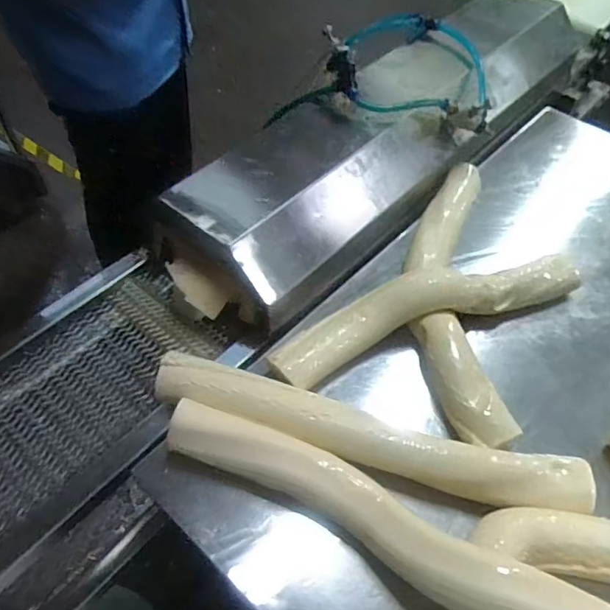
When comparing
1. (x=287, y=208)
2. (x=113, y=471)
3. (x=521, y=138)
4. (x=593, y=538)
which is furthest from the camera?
(x=521, y=138)

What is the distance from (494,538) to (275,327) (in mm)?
278

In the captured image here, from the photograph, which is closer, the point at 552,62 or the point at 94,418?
the point at 94,418

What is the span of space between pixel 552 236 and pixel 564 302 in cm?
11.9

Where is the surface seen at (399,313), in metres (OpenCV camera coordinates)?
(0.097, 0.009, 0.543)

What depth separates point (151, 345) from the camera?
57.3cm

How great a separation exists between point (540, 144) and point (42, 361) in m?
0.749

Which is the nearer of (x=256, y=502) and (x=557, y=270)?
(x=256, y=502)

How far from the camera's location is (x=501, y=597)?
1.264 ft

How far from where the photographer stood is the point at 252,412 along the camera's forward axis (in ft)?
1.541

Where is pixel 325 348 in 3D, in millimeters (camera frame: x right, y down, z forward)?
(21, 44, 520)

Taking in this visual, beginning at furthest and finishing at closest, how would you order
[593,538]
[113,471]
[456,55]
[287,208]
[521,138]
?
[521,138] → [456,55] → [287,208] → [113,471] → [593,538]

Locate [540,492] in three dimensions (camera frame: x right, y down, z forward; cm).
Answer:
(20.0, 15.9, 44.5)

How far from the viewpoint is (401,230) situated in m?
0.662

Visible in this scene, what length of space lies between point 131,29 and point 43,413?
25.17 inches

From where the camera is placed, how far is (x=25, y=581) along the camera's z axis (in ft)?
1.559

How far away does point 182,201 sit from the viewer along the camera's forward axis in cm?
54.5

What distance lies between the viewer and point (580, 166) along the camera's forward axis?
2.555 feet

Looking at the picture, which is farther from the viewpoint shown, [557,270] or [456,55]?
[456,55]

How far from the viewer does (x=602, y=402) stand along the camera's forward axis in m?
0.527

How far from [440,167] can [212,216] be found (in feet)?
1.003

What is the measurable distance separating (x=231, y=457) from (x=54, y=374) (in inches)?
9.04

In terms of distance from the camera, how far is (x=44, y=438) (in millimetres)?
506
